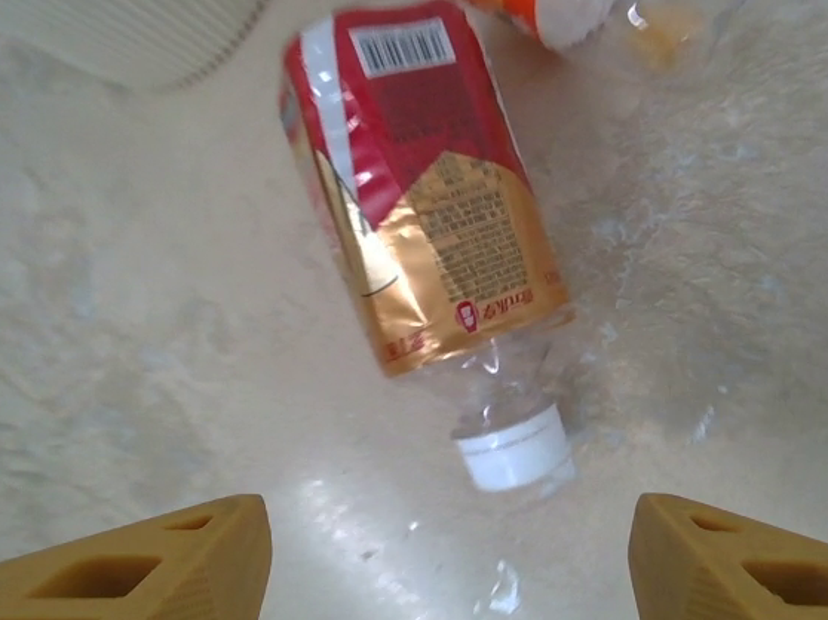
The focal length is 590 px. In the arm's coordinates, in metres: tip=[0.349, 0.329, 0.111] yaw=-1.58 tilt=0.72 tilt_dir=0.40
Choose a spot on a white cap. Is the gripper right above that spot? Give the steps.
White cap: at (506, 459)
Where the gripper would land: (533, 481)
Gap right in the picture ≈ -0.006 m
Gap up in the picture ≈ 0.006 m
Picture right, in the arm's axes = (cos(yaw), sin(yaw)) = (cos(-1.58), sin(-1.58)) = (-0.009, -1.000)
Picture up, in the arm's axes = (-sin(yaw), cos(yaw)) = (1.000, -0.009)
Move = gap right * picture right + gap up * picture up = -0.006 * (-0.009, -1.000) + 0.006 * (1.000, -0.009) = (0.006, 0.006) m
Target = tip + move = (0.349, 0.329) + (0.006, 0.006) = (0.355, 0.335) m
Distance to move = sqrt(0.006^2 + 0.006^2) = 0.008 m
Lined up (within 0.02 m)? 0.008 < 0.02, so yes
